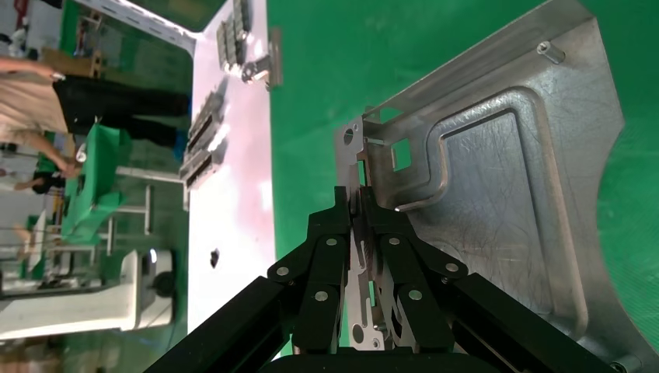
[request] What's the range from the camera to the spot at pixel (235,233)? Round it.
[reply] 0.61 metres
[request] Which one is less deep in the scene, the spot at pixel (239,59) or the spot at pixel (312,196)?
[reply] The spot at pixel (312,196)
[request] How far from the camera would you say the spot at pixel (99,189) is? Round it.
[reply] 2.02 metres
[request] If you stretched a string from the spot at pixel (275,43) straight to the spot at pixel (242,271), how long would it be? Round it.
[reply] 0.37 metres
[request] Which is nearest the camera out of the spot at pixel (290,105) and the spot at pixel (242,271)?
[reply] The spot at pixel (290,105)
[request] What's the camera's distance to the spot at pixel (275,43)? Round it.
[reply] 0.37 metres
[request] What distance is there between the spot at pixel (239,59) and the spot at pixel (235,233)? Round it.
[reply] 0.34 metres
